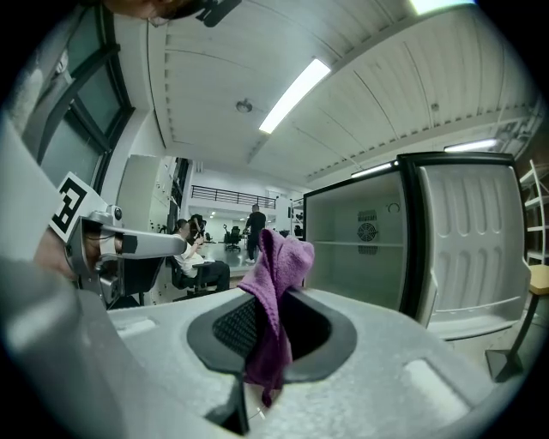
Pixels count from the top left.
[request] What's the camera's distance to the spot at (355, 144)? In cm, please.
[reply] 215.5
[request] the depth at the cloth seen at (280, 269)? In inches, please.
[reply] 3.7
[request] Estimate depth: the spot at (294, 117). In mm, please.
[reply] 1724
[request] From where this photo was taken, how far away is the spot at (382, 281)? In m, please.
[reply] 0.411
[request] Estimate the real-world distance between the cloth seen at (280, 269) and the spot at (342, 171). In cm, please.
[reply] 364.3
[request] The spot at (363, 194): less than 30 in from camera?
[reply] yes
